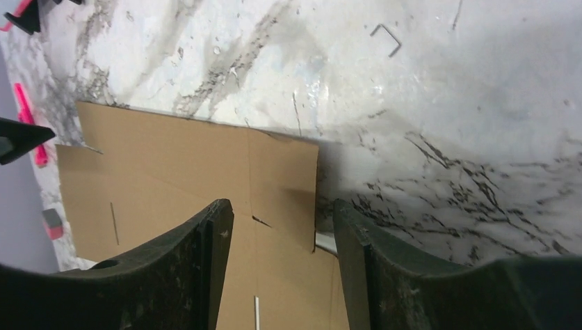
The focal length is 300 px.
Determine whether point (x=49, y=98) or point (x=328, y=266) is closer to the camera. point (x=328, y=266)
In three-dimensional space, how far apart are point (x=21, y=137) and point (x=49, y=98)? approximately 10.2 cm
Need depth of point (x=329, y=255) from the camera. approximately 16.2 cm
